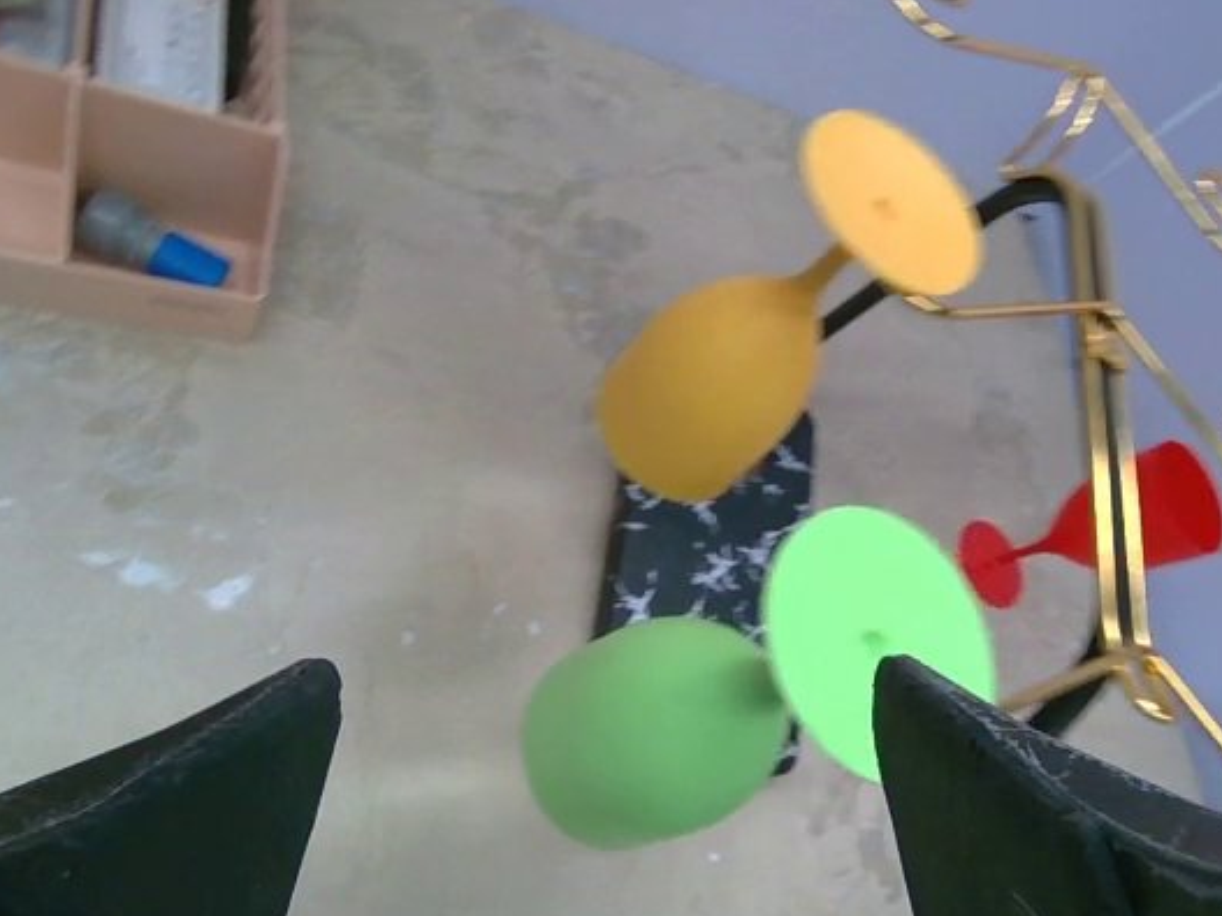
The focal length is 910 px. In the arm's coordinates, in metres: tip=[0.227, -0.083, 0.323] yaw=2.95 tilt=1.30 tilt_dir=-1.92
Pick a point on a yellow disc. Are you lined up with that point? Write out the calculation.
Yellow disc: at (891, 202)
Where the gripper would land if lowered vertically: (260, 835)
Offset right in the image: about 0.127 m
Offset up in the image: about 0.193 m
Image right, in the arm's axes = (cos(yaw), sin(yaw)) = (cos(2.95), sin(2.95)) = (-0.982, 0.190)
Image up, in the arm's axes = (-sin(yaw), cos(yaw)) = (-0.190, -0.982)
Move = offset right * image right + offset up * image up = 0.127 * (-0.982, 0.190) + 0.193 * (-0.190, -0.982) = (-0.161, -0.165) m
New position = tip + move = (0.227, -0.083) + (-0.161, -0.165) = (0.066, -0.248) m
Length of the move = sqrt((-0.161)^2 + (-0.165)^2) = 0.231 m
Lined up (within 0.02 m)? 0.231 >= 0.02, so no
